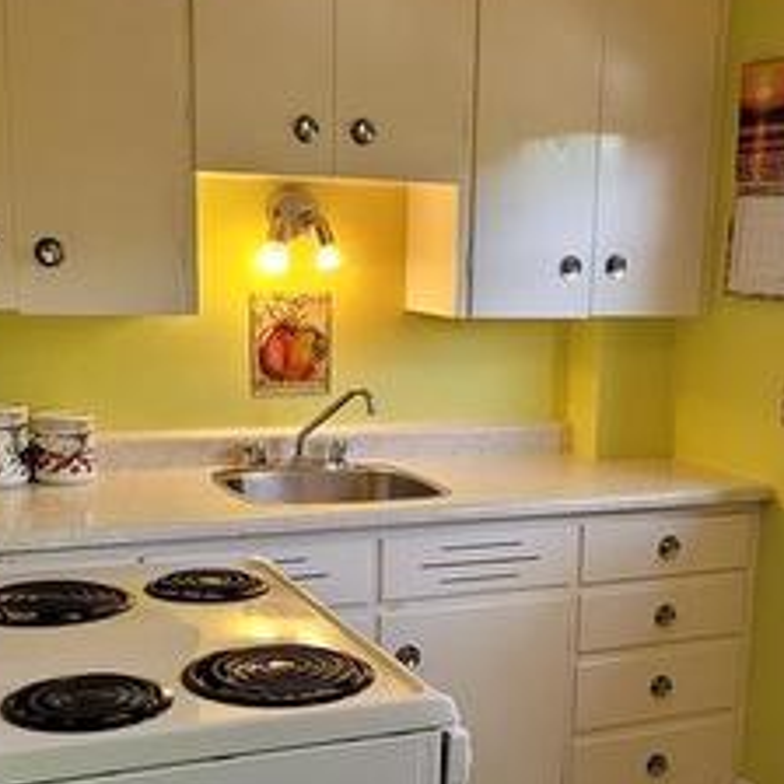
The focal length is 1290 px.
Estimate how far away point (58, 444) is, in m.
2.96
